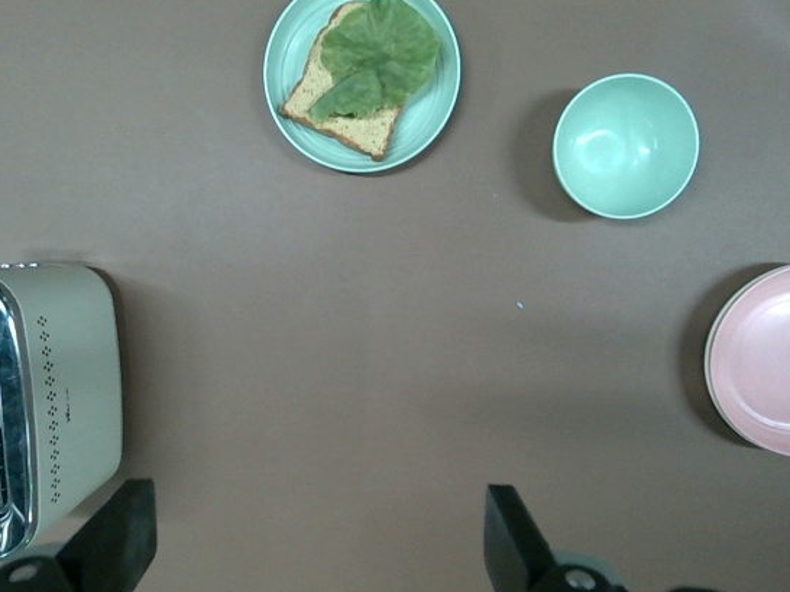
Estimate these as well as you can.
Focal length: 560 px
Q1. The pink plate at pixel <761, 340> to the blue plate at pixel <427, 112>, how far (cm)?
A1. 41.0 centimeters.

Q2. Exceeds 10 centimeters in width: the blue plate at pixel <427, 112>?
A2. Yes.

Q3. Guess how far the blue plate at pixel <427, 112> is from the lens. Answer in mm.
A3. 574 millimeters.

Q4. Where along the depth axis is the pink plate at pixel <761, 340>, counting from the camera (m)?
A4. 0.562 meters.

